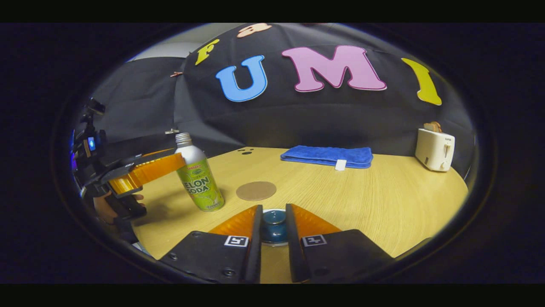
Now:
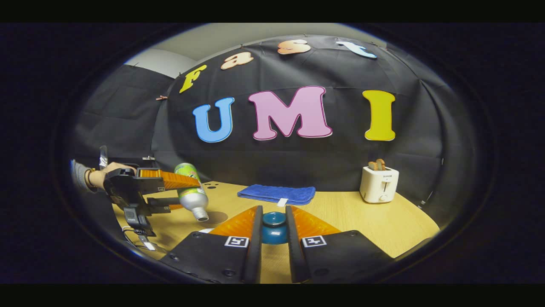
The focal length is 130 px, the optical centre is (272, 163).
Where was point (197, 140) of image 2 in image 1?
[225, 102]
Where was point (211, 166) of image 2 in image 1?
[244, 129]
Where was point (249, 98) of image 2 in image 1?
[282, 53]
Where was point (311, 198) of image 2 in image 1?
[371, 160]
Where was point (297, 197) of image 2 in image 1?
[356, 159]
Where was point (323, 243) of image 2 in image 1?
on the gripper
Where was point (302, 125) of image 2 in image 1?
[352, 77]
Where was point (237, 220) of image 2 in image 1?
on the gripper
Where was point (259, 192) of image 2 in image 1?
[308, 153]
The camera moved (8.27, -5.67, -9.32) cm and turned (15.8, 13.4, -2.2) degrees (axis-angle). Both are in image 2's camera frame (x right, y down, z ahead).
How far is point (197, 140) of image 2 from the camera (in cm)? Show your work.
Match in image 1: (225, 102)
Lens distortion: too large to triangulate
Estimated depth ≈ 72.9 cm
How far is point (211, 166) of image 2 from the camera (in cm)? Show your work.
Match in image 1: (244, 129)
Lens distortion: too large to triangulate
Estimated depth ≈ 76.9 cm
